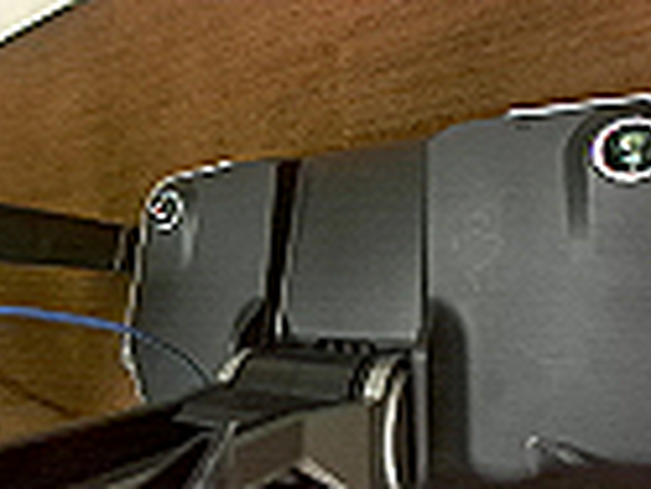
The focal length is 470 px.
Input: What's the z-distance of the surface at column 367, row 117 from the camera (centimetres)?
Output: It's 70.2 cm away.
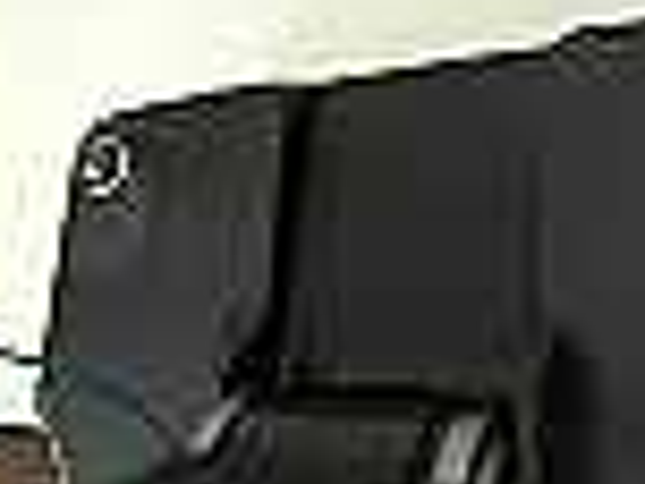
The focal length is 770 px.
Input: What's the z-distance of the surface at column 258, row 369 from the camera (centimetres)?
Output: It's 54.3 cm away.
